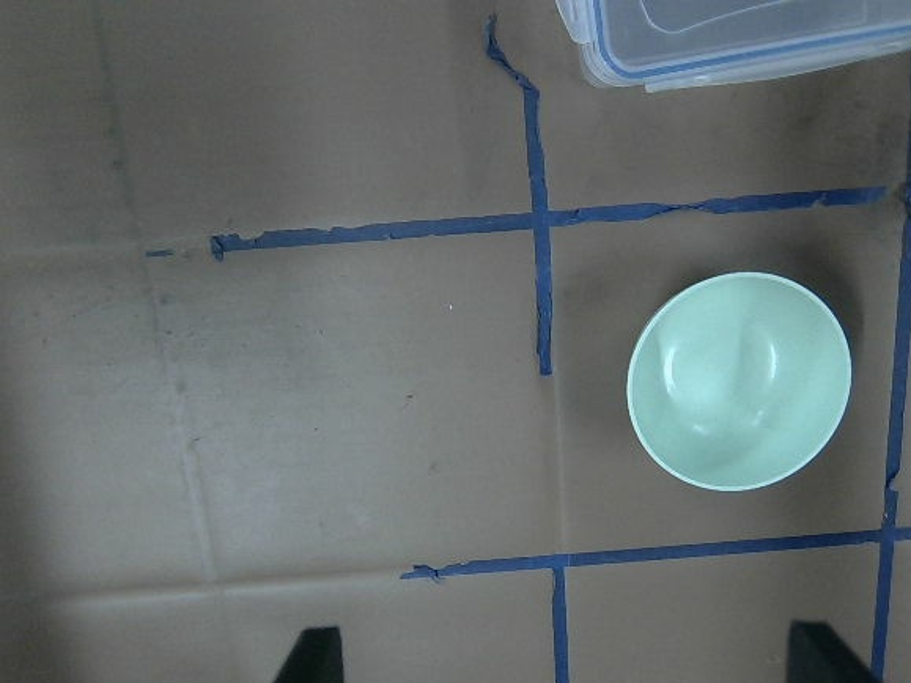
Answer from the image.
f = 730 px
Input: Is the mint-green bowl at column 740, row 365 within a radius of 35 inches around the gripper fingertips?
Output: yes
